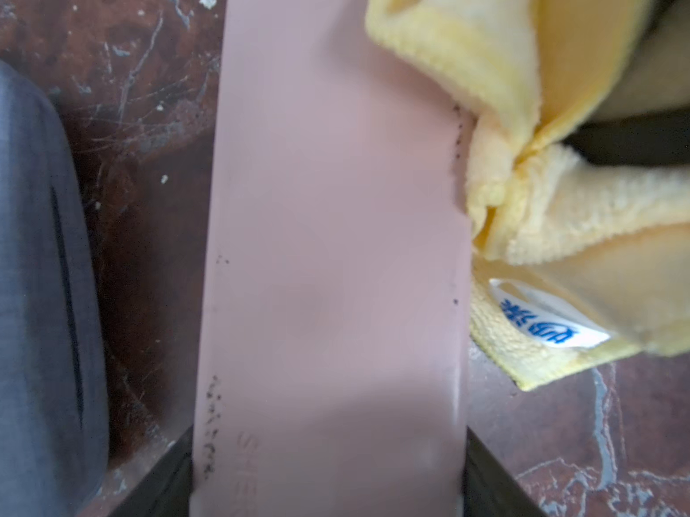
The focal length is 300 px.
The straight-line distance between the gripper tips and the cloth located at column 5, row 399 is 10.0 centimeters.
